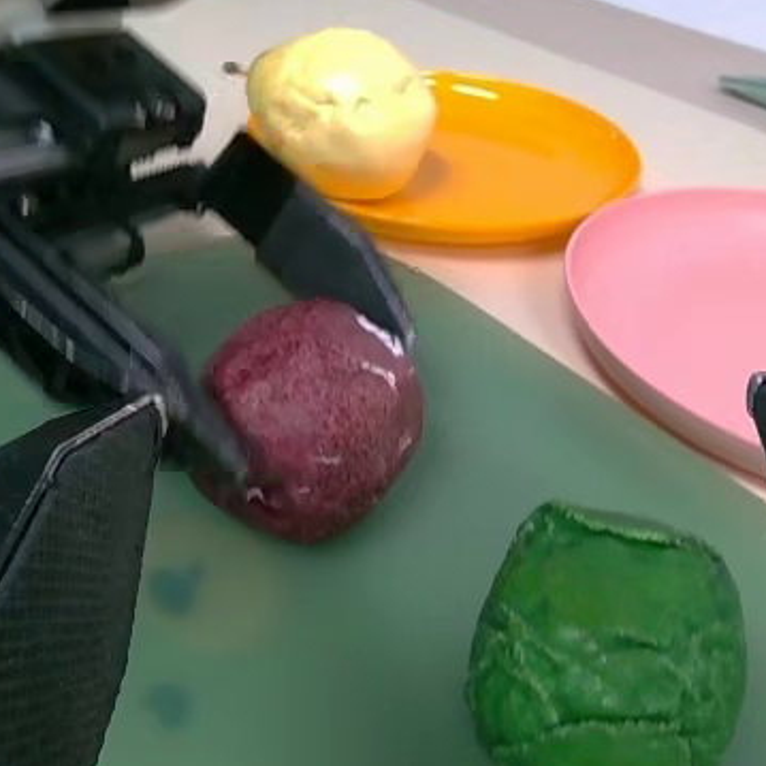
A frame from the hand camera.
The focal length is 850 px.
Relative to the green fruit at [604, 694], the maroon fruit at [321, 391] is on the left in the image.
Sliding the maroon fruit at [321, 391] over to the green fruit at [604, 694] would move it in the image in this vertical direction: down.
